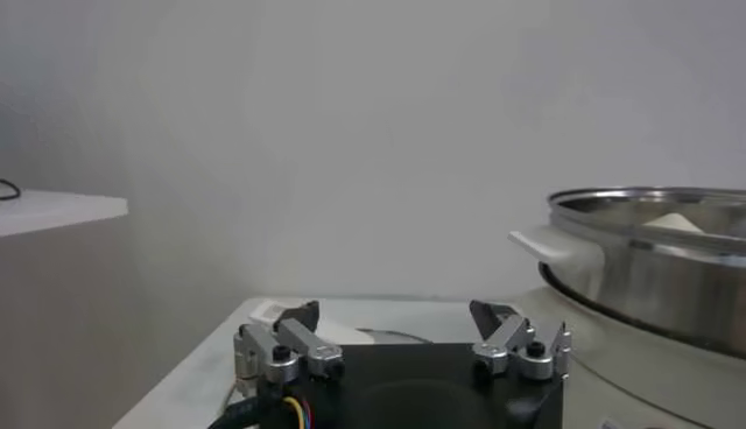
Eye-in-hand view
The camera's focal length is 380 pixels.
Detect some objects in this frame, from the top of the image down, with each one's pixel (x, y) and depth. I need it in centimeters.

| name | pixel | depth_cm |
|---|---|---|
| white plastic object | [674, 220] | 37.8 |
| white plastic object | [579, 261] | 28.2 |
| white electric cooking pot | [656, 275] | 24.5 |
| white plastic object | [267, 311] | 42.1 |

